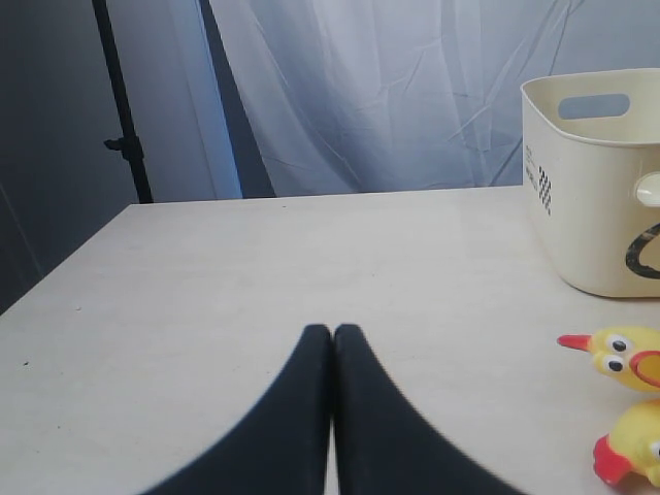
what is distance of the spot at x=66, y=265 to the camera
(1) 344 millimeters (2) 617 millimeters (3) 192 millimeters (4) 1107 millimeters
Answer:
2
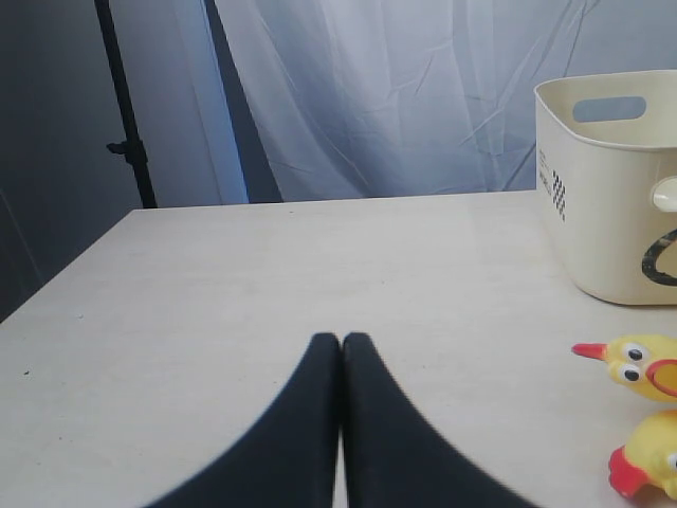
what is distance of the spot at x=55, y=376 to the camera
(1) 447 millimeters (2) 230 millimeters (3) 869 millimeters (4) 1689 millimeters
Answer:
1
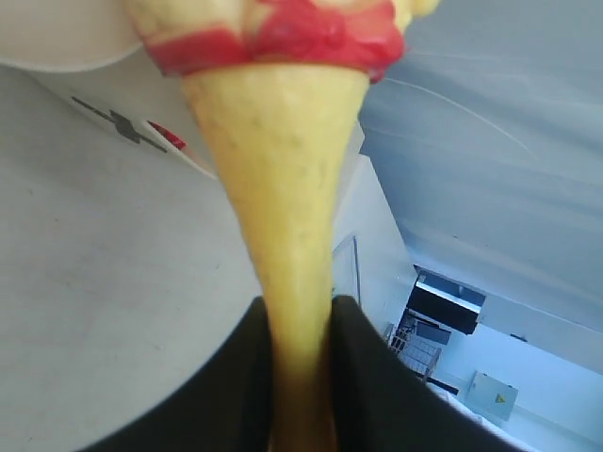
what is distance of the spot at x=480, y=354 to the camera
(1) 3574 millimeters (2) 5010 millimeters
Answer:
1
